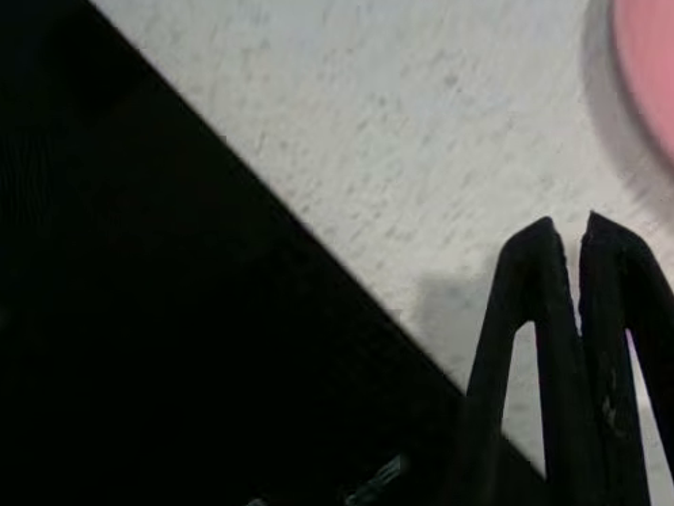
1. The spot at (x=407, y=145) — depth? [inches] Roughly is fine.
12
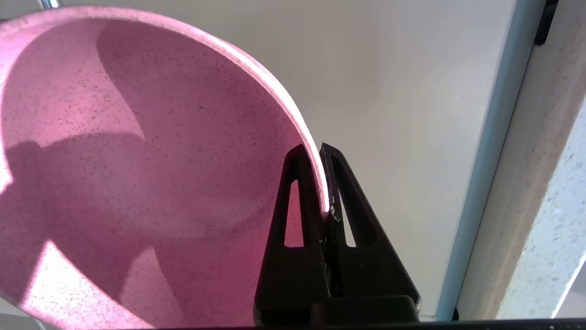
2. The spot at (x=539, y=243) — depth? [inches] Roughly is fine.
7
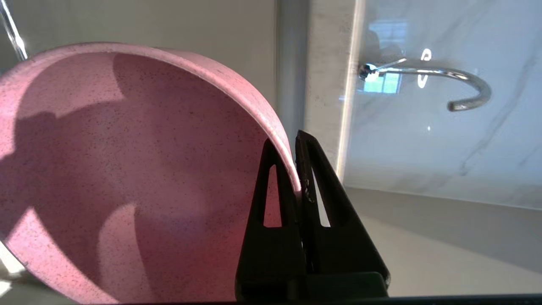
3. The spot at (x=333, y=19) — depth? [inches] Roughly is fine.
9
